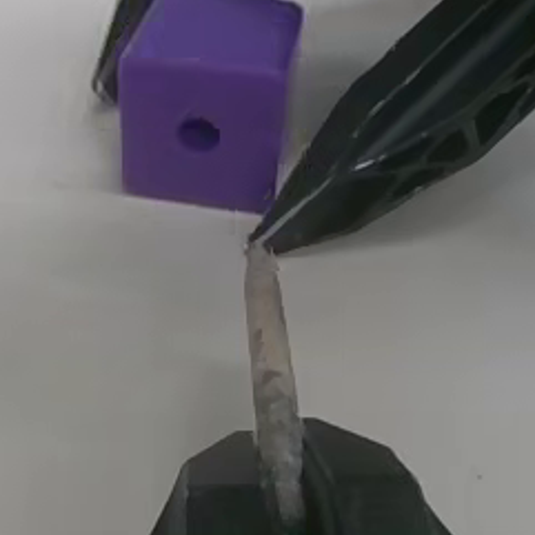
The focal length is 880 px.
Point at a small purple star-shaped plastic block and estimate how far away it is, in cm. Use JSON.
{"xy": [207, 61], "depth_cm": 14.8}
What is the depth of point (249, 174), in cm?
16.0
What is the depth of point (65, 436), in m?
0.127
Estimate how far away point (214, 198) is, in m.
0.164
